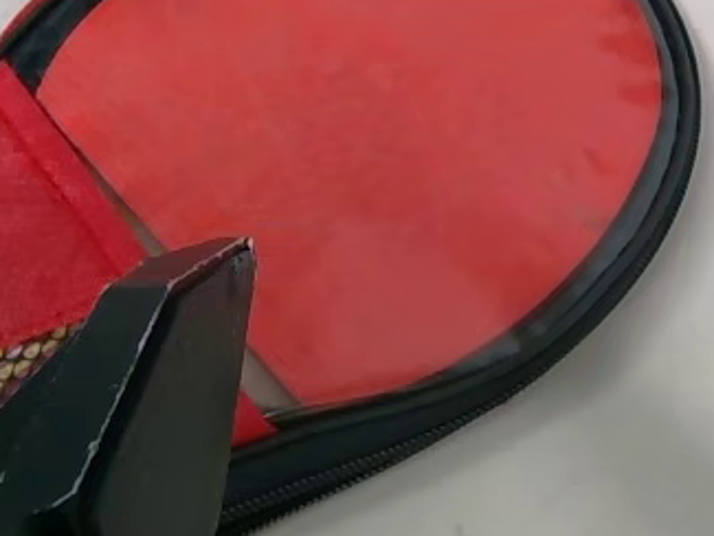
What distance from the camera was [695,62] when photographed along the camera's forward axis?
20.9 cm

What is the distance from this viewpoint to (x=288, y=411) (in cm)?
18.9

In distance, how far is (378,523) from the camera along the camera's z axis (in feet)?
0.63

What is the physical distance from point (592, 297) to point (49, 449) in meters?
0.15

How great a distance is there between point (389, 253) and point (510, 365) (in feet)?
0.12

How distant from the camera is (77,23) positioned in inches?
9.14

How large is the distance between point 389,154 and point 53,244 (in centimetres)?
8.2

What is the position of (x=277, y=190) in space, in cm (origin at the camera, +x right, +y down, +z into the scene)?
(-1.9, -1.9, 20.8)

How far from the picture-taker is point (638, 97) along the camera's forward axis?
206mm

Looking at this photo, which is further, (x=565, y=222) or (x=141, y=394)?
(x=565, y=222)

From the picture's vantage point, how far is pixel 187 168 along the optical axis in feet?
0.70

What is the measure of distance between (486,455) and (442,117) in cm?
8.0

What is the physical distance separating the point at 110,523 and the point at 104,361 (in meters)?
0.01

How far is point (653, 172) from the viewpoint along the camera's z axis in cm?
20.0

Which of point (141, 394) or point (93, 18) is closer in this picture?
point (141, 394)

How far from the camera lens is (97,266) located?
202 millimetres

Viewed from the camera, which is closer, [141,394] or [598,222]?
[141,394]

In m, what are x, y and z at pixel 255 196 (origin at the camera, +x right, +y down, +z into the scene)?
(-0.024, -0.017, 0.208)

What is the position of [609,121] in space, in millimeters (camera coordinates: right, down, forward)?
(61, -35, 205)

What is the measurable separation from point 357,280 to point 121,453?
0.438ft

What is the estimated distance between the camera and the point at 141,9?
232 mm
